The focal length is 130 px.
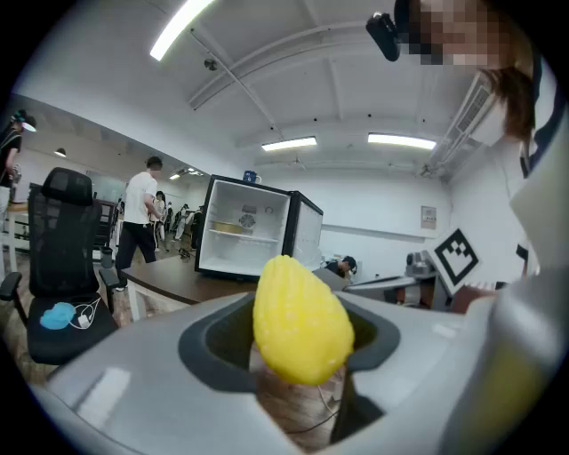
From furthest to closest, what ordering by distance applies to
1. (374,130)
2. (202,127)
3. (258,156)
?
(258,156) > (202,127) > (374,130)

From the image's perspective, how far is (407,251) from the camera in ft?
8.58

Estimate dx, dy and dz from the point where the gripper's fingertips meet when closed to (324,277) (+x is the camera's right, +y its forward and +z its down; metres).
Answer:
(0.253, 0.762, 0.296)

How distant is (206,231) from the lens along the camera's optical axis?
1.933 ft

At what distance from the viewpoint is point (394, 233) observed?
2.81m

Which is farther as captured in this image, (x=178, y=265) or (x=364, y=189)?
(x=364, y=189)

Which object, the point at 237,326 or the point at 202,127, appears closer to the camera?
the point at 237,326

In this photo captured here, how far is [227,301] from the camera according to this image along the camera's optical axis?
3.34 inches

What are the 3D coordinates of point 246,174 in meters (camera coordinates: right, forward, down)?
(-0.226, 0.722, -0.301)

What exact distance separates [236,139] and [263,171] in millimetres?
1641

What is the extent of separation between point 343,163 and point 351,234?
1.94 m

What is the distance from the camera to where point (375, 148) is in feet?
8.29

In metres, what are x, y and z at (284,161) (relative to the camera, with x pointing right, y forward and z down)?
(-0.066, 3.929, -2.055)

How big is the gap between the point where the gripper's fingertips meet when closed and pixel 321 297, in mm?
29

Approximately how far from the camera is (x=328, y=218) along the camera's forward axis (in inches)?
142.02

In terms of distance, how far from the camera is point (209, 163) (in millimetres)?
2927

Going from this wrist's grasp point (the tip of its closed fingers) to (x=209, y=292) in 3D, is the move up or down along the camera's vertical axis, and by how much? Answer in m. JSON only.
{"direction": "down", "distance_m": 0.205}

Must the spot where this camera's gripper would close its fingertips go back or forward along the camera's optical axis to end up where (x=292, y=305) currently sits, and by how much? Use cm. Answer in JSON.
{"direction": "back", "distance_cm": 3.0}

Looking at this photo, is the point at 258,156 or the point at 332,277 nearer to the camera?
the point at 332,277

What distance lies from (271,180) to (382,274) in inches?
173.95

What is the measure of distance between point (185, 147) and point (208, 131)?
772mm

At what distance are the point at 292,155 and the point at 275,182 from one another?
1208 mm

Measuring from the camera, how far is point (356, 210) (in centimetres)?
328.7

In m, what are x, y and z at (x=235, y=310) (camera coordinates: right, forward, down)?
(-0.034, 0.077, 0.055)

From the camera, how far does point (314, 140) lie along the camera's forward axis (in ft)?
7.49

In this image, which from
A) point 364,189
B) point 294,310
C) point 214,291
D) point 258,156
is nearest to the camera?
point 294,310

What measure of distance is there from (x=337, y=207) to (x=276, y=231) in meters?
3.14
